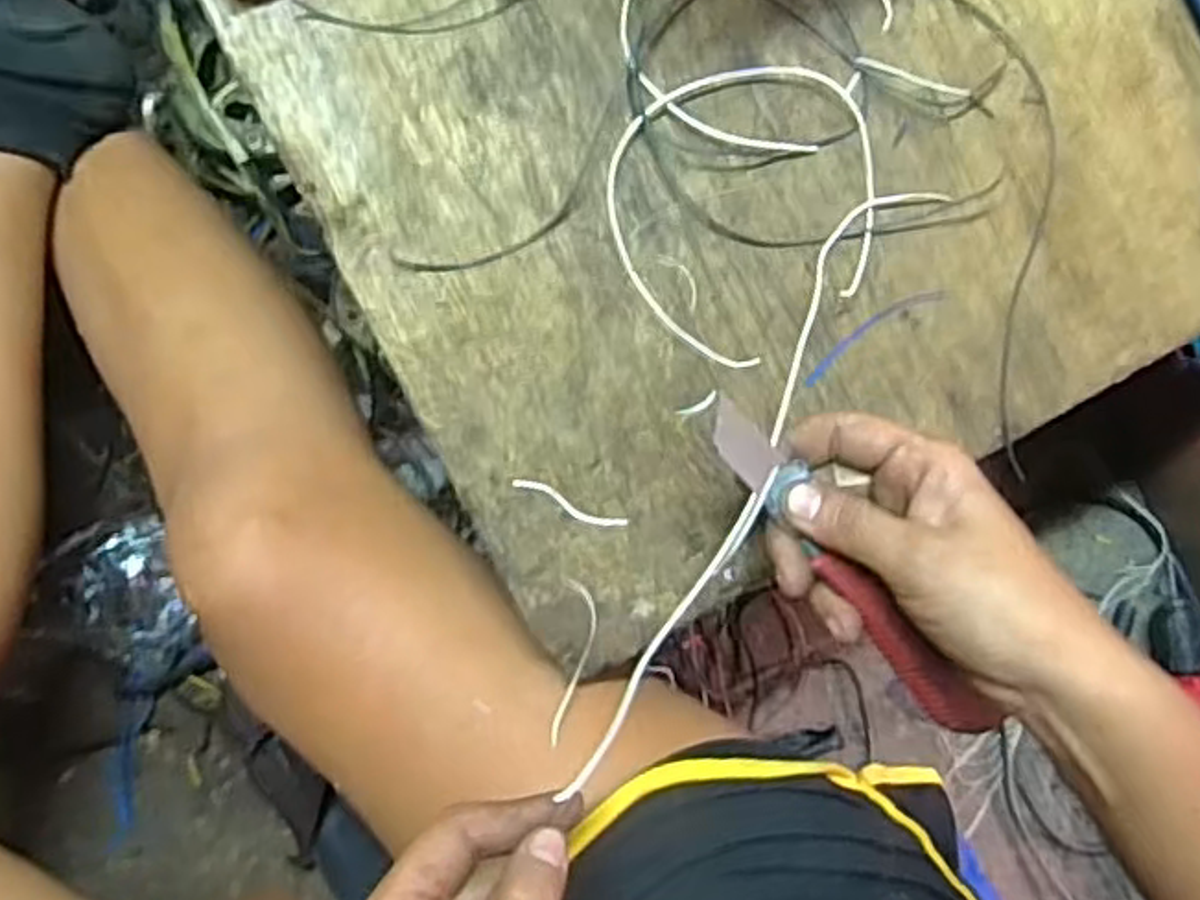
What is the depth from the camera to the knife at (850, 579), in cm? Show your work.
Edges: (718, 406), (979, 732)
True span across the line of sight ≈ 15.3 cm
Span in the image = √((979 − 718)² + (732 − 406)²) = 418 px
Focal length ≈ 1070 px
Distance from the camera = focal length × true span / span in the image = 1070 × 15.3 / 418 = 39.2 cm
